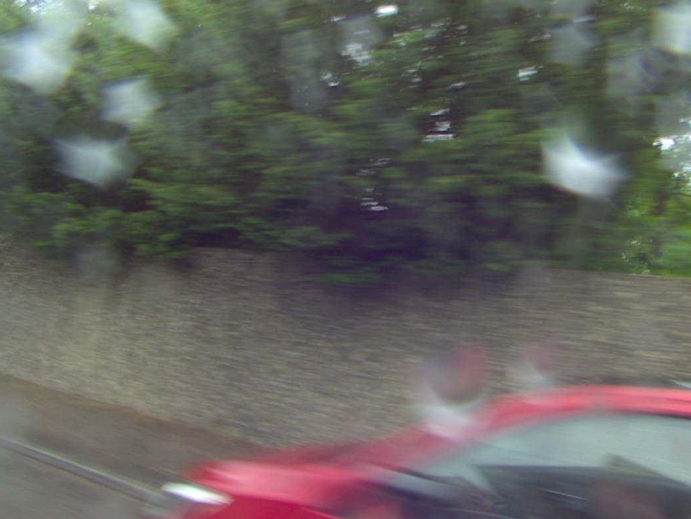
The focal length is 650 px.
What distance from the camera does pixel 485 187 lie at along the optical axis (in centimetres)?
504

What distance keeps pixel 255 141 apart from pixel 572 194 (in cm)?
300

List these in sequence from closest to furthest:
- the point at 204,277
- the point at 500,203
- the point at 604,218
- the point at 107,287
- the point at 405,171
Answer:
the point at 405,171, the point at 500,203, the point at 604,218, the point at 204,277, the point at 107,287

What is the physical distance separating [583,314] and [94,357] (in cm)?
683

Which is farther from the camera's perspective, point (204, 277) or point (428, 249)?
point (204, 277)

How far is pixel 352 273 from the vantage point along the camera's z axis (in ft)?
21.6

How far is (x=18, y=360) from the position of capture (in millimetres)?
10338

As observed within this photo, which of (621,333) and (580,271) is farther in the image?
(580,271)

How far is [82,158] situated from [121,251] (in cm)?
124

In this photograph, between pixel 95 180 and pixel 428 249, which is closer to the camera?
pixel 428 249

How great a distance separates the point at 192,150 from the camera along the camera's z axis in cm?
582

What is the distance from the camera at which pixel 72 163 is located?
8.70 meters

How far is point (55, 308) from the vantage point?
1010 centimetres

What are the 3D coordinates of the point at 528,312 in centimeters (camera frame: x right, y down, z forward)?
(170, 47, 598)

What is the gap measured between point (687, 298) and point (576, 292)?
0.90 m

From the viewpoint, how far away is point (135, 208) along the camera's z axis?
9581 millimetres

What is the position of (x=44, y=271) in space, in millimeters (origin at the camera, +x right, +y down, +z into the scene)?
(-4659, 202, 10459)

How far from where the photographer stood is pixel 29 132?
8661 millimetres

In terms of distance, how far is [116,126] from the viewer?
27.0 feet

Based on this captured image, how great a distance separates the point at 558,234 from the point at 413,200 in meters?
1.78

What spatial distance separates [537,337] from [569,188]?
1447 mm

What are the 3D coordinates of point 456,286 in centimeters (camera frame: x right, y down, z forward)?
(112, 27, 647)

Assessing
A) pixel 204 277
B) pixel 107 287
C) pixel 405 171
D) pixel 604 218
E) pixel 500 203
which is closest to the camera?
pixel 405 171
